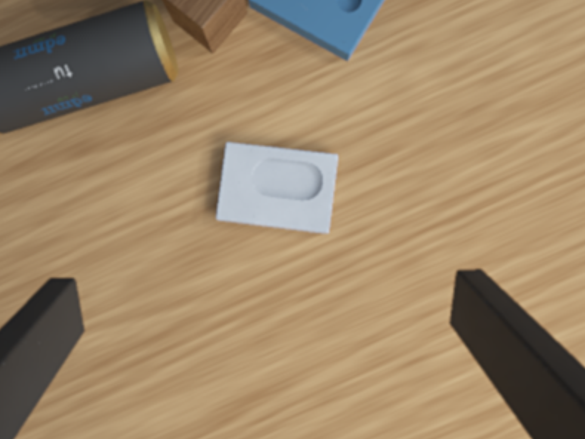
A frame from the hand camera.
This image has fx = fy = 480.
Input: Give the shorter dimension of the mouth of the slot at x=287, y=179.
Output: 2.7 cm
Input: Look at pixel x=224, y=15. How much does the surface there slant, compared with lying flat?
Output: 89 degrees
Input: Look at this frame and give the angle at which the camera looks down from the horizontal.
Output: 84 degrees
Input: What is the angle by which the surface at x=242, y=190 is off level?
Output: 0 degrees
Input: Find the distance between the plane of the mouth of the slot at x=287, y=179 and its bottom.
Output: 0.4 cm
